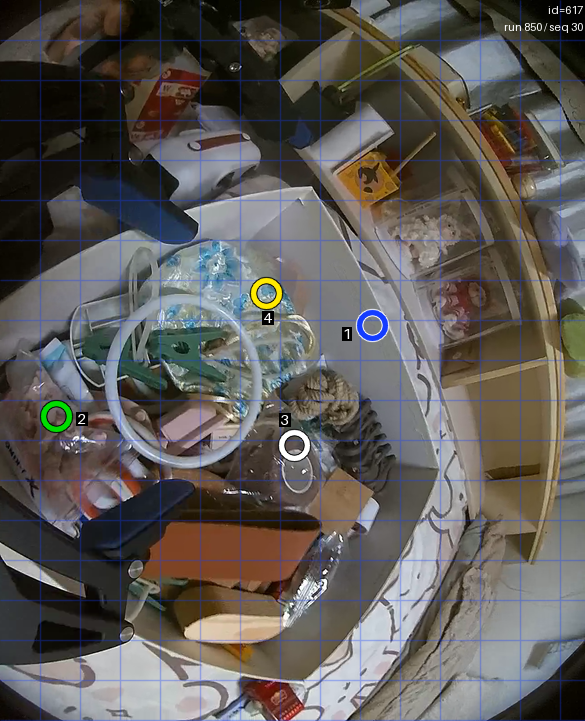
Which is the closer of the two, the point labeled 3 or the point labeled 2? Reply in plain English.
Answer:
the point labeled 2
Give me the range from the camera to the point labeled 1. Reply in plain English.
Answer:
The point labeled 1 sits about 21.7cm away.
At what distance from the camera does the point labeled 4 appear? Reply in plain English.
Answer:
The camera is 17.1cm from the point labeled 4.
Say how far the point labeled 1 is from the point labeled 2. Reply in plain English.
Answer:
That's roughly 22.3cm.
